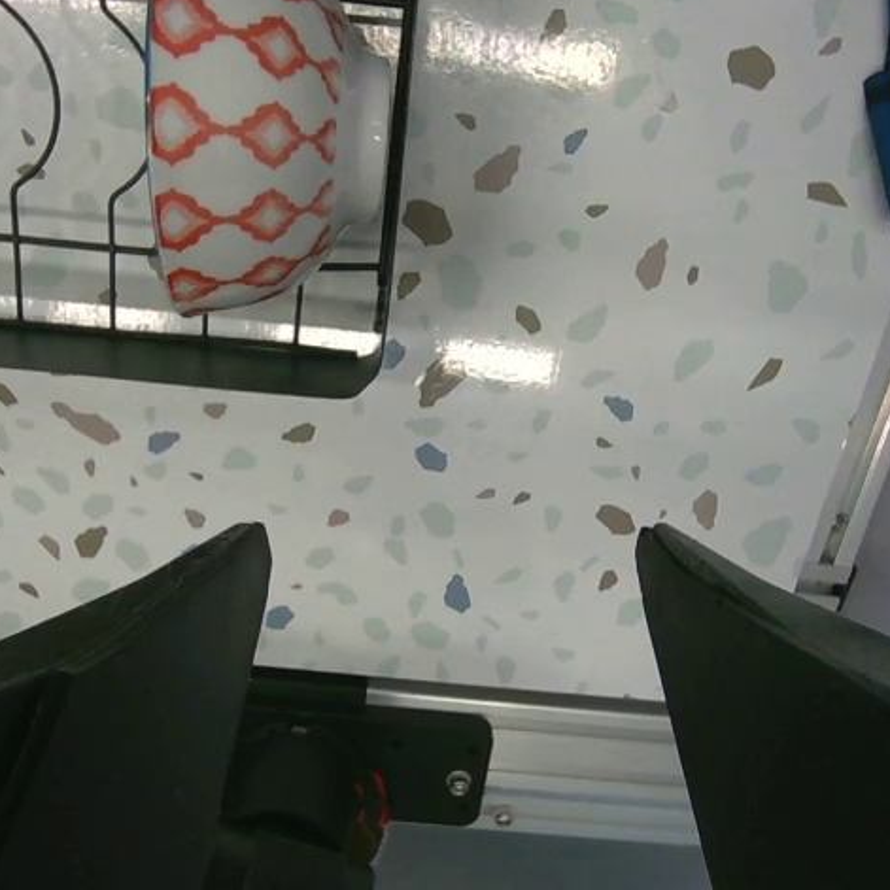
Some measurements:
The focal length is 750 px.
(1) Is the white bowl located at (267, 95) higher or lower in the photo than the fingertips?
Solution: higher
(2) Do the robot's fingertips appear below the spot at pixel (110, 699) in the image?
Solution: no
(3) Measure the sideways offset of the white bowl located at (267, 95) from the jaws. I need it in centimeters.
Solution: left: 4.5 centimeters
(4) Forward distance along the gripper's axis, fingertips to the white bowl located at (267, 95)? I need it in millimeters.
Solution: 98 millimeters
